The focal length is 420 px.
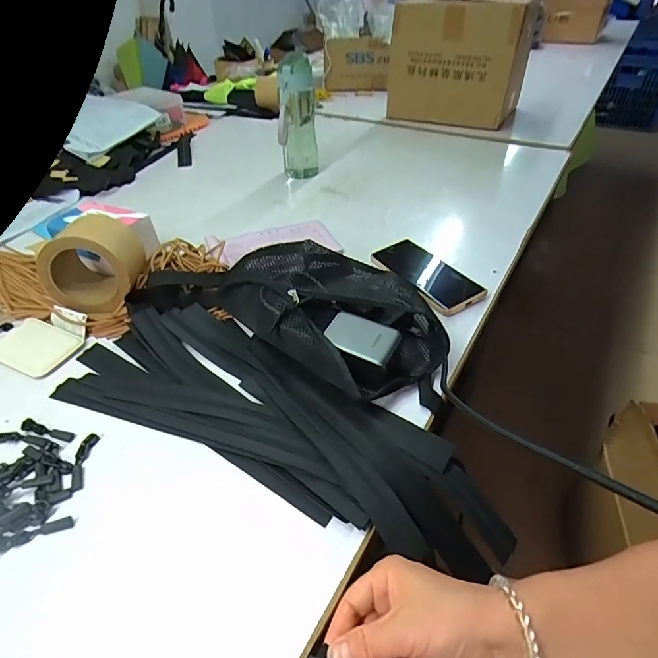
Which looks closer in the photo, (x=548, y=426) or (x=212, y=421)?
(x=212, y=421)

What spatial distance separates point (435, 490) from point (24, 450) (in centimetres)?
38.6

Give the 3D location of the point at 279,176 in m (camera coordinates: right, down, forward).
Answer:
(-0.101, -0.313, 0.870)

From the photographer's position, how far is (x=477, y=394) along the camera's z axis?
190.9 cm

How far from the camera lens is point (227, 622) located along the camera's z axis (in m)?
0.317

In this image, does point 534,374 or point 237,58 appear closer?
point 237,58

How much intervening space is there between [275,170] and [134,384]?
590 mm

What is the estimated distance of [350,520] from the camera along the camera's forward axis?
1.141 feet

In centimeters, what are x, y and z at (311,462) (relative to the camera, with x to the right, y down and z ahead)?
(-1.6, 12.1, 38.4)

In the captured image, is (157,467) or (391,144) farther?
(391,144)

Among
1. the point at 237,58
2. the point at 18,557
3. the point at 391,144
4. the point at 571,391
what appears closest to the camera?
the point at 18,557

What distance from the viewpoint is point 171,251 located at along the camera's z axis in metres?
0.598

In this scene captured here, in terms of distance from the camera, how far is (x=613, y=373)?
168.9 cm

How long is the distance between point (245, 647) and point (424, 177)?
1069 mm

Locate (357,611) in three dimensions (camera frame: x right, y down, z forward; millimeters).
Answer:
(20, 206, 310)

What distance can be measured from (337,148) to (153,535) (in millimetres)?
1056

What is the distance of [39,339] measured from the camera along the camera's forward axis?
512 mm

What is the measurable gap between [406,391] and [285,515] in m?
0.176

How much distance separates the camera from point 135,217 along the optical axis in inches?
23.92

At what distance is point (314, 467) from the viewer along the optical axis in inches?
15.01

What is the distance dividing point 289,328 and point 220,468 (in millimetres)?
155

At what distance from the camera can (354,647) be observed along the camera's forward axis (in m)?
0.286

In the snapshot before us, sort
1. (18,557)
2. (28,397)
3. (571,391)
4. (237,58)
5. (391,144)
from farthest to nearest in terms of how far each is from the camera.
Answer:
(571,391) > (237,58) > (391,144) > (28,397) > (18,557)
